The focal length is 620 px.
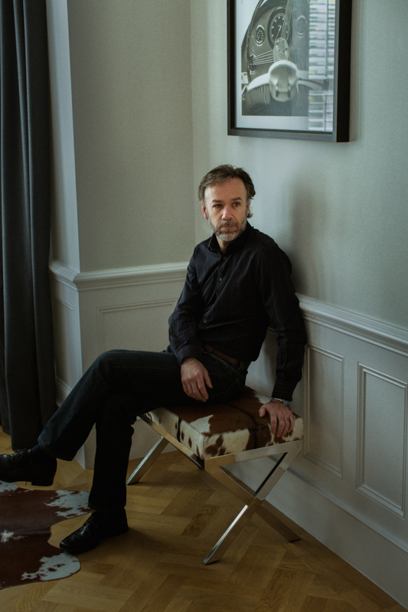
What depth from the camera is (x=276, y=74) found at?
219cm

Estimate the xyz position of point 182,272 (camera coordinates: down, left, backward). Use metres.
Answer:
(-0.16, 0.10, -2.93)

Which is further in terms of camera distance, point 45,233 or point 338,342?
point 45,233

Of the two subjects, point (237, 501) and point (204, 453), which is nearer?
point (204, 453)

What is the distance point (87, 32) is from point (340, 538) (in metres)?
2.22

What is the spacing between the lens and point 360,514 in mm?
2068

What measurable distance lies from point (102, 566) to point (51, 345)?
3.84 feet

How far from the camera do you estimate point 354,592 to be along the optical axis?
1.99 meters

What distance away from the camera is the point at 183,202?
291 cm

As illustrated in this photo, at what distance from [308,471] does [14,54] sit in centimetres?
227

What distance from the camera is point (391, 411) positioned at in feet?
6.22

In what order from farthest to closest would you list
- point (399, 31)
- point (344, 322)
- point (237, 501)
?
1. point (237, 501)
2. point (344, 322)
3. point (399, 31)

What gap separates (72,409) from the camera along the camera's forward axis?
2273 mm

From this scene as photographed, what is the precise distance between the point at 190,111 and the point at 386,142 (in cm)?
131

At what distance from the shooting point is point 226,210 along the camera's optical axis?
225cm

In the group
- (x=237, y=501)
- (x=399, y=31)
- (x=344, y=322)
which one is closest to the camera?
(x=399, y=31)

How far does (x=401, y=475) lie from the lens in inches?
74.4

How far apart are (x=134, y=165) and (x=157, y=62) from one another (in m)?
0.46

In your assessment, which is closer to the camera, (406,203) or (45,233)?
(406,203)

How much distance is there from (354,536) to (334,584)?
17 centimetres

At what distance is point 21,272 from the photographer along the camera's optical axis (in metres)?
3.01

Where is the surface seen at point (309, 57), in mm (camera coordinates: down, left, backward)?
(-804, -342, -1998)

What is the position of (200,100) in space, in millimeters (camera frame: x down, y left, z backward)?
(-926, 14, -2783)
